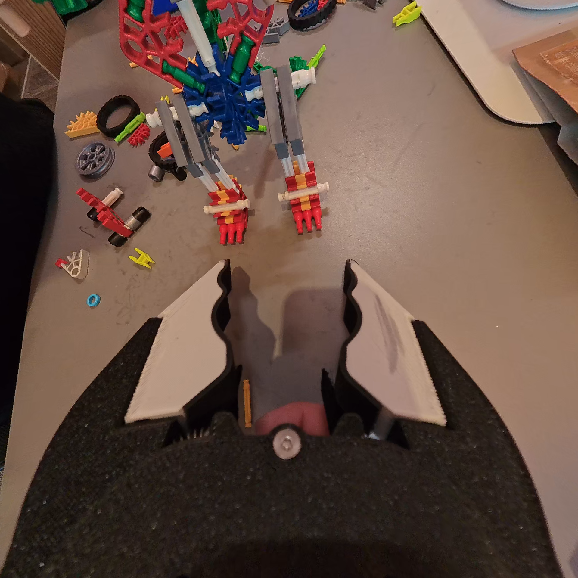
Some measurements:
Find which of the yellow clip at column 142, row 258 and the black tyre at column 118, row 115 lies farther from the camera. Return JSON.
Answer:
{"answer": "black tyre"}
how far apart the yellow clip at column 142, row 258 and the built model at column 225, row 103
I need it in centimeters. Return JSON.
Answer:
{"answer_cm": 12.8}
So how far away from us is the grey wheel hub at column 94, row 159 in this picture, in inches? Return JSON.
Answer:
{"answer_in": 8.9}
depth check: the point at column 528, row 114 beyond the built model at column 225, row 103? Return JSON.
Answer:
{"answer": true}
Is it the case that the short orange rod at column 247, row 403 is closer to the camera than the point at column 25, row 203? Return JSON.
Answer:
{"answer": true}
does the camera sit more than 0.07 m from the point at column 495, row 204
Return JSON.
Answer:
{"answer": true}
